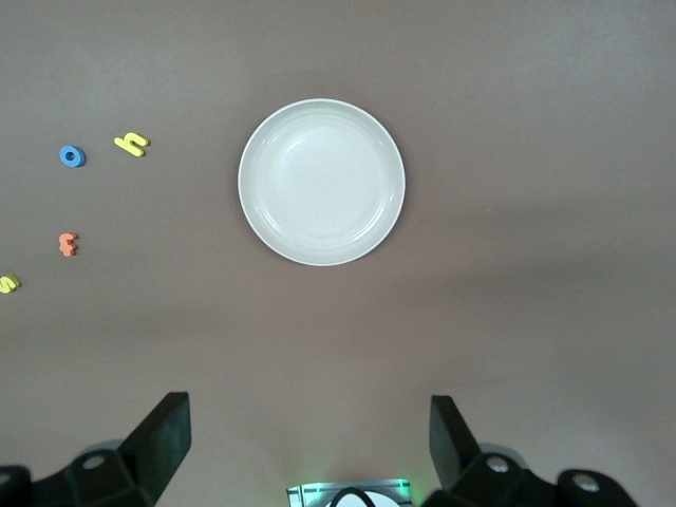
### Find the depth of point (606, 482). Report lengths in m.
0.094 meters

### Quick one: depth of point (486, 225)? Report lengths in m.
0.523 meters

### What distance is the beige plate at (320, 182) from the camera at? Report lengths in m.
0.505 meters

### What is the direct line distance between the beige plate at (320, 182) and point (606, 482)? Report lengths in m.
0.444 meters

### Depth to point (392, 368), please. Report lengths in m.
0.584 meters

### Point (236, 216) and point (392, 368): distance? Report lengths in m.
0.303 meters

